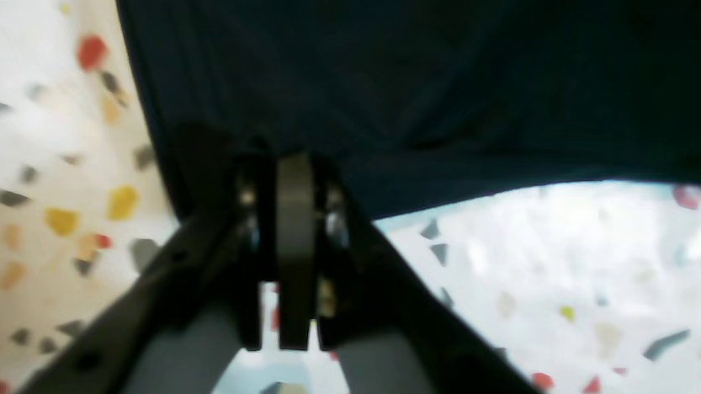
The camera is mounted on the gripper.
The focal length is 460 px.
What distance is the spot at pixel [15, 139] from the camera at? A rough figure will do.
16 cm

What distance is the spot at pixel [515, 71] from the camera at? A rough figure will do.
18 cm

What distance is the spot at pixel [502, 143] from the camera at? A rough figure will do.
18 cm

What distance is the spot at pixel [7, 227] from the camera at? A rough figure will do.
16 cm

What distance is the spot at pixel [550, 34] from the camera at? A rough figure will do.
18 cm

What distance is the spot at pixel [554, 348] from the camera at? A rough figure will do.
20 cm

